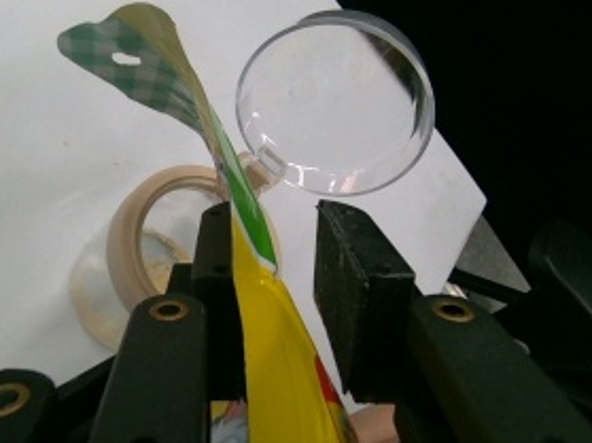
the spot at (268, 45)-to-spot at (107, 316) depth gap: 7.5 cm
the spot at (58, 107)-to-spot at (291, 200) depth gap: 9.3 cm
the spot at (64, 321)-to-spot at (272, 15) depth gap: 18.2 cm
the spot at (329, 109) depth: 19.7 cm
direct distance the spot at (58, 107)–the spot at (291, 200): 17.9 cm
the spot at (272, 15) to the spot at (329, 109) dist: 26.3 cm
